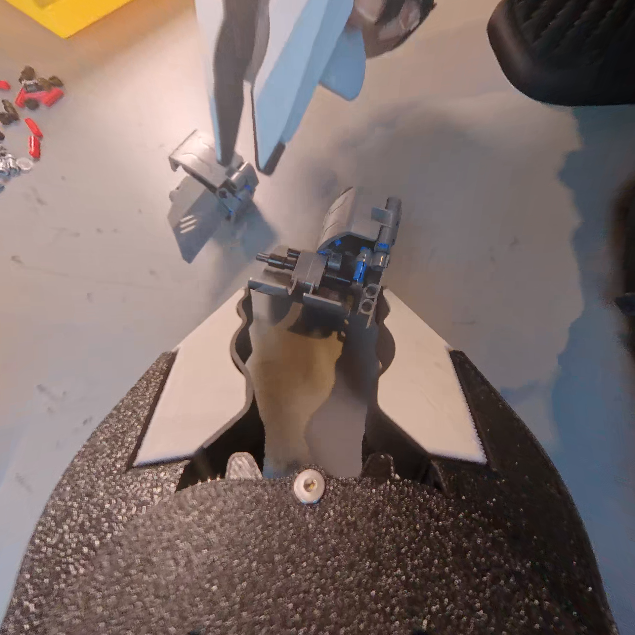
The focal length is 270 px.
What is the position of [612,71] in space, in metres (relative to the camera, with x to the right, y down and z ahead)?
(0.227, -0.188, 0.205)

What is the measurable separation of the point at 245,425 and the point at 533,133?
28.9 centimetres

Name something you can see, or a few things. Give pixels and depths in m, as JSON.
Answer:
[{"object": "grey table", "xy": [103, 309], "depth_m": 0.156}, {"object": "grey toy-brick assembly", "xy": [329, 264], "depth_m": 0.132}, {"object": "black sleeve", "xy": [567, 51], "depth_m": 0.205}]

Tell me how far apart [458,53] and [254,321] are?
29.0 cm

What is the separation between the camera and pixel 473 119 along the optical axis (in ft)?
0.689

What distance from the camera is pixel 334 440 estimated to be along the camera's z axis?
14.0cm

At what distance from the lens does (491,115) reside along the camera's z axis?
21.2cm

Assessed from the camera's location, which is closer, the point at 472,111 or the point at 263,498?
the point at 263,498

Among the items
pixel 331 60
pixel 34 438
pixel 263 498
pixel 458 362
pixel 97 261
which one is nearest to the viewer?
pixel 263 498

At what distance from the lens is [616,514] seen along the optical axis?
0.135 metres

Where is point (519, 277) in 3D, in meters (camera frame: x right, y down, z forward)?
(0.131, -0.026, 0.172)

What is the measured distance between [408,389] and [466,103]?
25.5 cm

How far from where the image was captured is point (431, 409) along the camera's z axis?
0.072m

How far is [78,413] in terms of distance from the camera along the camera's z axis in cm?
13.9

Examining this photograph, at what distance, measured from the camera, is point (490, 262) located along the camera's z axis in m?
0.174

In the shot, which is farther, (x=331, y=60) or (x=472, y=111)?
(x=472, y=111)

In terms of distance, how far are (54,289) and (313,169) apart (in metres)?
0.180

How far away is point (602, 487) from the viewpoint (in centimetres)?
13.8
